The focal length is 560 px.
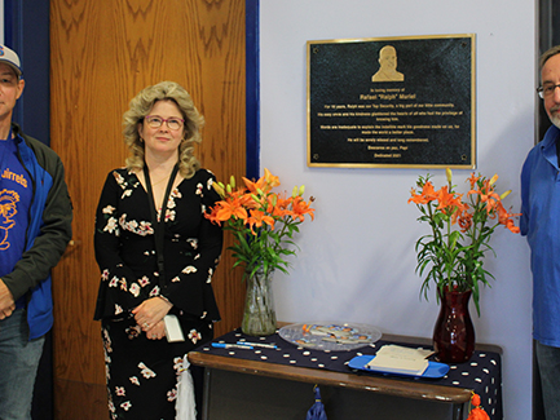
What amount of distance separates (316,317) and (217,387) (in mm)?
517

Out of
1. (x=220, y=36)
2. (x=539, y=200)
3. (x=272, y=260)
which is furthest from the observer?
(x=220, y=36)

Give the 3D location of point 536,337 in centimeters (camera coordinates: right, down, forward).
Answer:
(80, 40, 172)

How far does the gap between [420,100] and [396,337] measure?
89 cm

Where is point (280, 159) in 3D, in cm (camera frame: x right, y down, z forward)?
(0, -21, 230)

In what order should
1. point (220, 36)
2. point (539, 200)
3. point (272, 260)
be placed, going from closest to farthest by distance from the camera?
point (539, 200), point (272, 260), point (220, 36)

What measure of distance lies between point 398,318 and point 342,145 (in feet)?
2.30

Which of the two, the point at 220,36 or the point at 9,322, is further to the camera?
the point at 220,36

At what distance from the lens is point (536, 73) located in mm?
1927

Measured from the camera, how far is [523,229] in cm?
185

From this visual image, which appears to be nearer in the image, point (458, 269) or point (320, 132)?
point (458, 269)

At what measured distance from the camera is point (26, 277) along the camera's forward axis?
74.7 inches

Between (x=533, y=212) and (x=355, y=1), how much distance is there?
3.45 ft

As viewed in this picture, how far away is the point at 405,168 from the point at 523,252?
51 cm

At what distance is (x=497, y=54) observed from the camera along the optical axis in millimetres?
1971

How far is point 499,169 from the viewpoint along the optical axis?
198cm

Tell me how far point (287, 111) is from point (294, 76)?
142 mm

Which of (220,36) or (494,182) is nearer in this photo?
(494,182)

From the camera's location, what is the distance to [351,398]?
175cm

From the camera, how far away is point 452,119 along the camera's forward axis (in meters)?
2.03

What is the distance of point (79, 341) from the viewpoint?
282 cm

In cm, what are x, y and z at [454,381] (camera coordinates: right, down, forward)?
(51, 50, 162)

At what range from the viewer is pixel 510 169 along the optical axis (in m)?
1.96
